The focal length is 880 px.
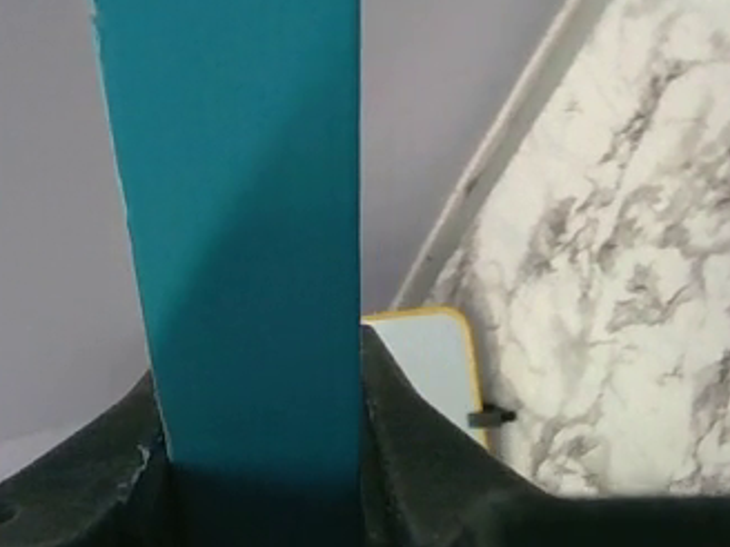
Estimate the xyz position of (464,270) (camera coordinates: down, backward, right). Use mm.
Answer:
(-4, -820, 91)

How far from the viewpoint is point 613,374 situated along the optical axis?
25.52 inches

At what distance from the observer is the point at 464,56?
650 millimetres

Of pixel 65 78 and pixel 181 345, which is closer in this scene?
pixel 181 345

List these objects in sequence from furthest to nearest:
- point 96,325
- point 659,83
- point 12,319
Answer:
point 96,325, point 12,319, point 659,83

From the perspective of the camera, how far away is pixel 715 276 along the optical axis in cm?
54.5

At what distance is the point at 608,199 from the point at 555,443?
0.222m

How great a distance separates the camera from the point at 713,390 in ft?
1.844

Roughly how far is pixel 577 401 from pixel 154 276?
0.650 m

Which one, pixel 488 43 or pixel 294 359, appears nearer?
pixel 294 359

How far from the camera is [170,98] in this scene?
0.225ft

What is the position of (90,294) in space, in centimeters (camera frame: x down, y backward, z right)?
(1.8, -73.8, -23.5)

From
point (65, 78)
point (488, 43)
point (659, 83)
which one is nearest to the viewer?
point (65, 78)

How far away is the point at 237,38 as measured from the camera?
2.63 inches

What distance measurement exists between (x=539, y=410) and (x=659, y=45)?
323 millimetres

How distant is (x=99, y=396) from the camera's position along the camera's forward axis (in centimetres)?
93.0

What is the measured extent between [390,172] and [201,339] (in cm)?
67.7

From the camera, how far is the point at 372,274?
2.973 ft

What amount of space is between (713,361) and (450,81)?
27.7cm

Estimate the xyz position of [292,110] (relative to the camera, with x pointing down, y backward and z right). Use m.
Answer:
(-0.013, -0.070, -0.006)

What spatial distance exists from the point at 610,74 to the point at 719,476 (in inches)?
10.80

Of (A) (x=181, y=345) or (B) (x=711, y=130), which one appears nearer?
(A) (x=181, y=345)

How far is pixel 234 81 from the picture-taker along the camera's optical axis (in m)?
0.069
